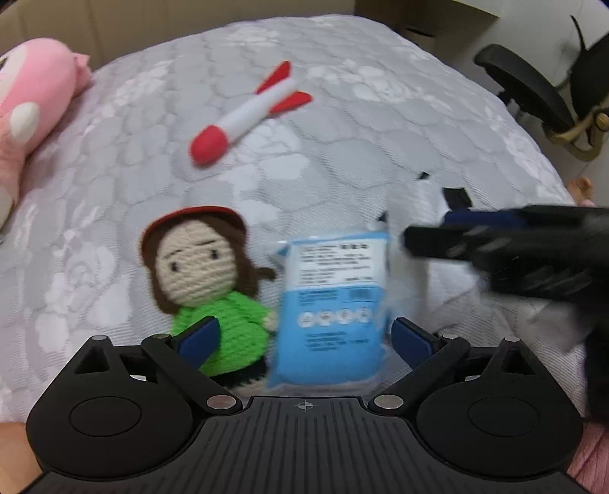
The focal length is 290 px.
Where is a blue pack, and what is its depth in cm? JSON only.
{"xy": [333, 319], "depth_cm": 15.1}
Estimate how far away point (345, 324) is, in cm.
15.0
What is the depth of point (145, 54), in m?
0.451
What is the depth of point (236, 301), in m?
0.167
